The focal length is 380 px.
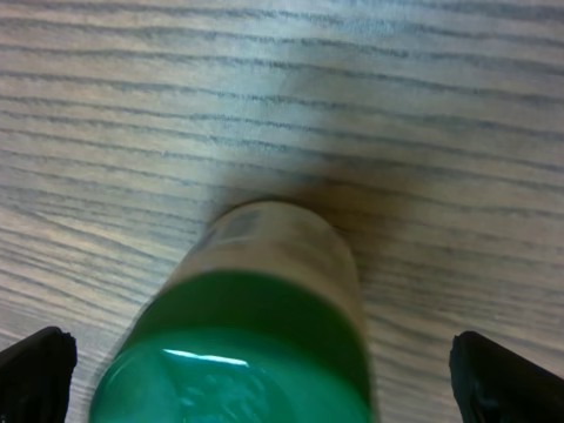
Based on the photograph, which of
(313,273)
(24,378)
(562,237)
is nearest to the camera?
(24,378)

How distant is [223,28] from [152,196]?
72mm

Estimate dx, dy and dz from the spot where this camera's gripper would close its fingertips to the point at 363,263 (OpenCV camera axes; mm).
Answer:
(37, -13, 62)

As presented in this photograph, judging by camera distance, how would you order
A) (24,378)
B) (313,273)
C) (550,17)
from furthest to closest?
(550,17) > (313,273) > (24,378)

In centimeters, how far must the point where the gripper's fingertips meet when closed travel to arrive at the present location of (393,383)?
10.4

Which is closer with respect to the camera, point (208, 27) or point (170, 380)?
point (170, 380)

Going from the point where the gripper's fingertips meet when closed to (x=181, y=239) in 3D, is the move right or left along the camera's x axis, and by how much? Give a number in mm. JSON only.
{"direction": "left", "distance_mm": 40}

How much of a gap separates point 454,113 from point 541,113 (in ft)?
0.093

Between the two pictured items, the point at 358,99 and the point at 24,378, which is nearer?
the point at 24,378

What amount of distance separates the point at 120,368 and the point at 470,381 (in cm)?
7.8

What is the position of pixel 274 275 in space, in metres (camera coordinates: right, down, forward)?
(-0.002, 0.016, 0.093)

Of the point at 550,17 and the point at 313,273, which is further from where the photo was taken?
the point at 550,17

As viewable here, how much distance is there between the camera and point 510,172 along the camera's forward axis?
140mm

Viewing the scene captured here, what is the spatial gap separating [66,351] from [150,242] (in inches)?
3.07

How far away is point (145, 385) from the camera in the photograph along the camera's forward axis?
0.243ft

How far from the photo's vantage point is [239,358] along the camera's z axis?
0.072 m

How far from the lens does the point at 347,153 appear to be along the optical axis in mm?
144

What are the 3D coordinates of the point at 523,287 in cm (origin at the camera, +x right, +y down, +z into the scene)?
(9.5, 3.0, 15.2)

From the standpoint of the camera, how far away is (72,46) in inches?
5.62

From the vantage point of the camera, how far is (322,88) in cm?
13.8

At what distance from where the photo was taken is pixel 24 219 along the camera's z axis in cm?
16.9

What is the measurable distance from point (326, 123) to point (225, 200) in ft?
0.165

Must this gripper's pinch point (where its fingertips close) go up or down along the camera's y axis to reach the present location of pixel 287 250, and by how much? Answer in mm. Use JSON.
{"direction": "up", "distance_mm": 23}

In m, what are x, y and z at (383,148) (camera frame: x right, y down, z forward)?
(0.037, -0.023, 0.142)

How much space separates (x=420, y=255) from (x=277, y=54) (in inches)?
3.71

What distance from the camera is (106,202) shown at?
0.161 m

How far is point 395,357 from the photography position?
0.553 ft
